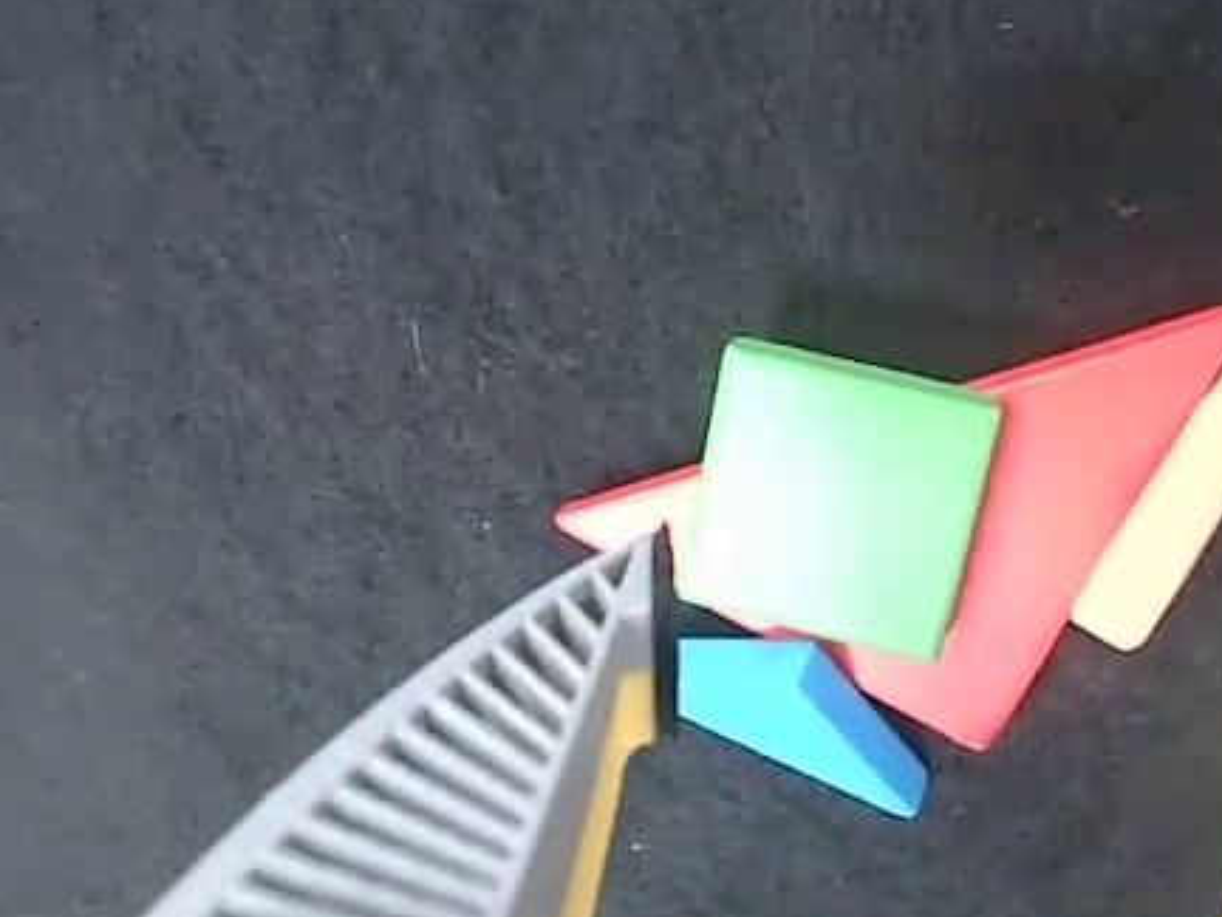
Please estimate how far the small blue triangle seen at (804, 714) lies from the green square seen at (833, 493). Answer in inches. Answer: approx 1.3 inches
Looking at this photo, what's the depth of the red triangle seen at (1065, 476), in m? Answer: Estimated at 0.162 metres.
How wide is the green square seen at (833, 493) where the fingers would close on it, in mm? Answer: Probably around 34 millimetres.
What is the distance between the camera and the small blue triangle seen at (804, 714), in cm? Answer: Looks like 16.9 centimetres.
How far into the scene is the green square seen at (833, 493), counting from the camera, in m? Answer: 0.158 metres from the camera.
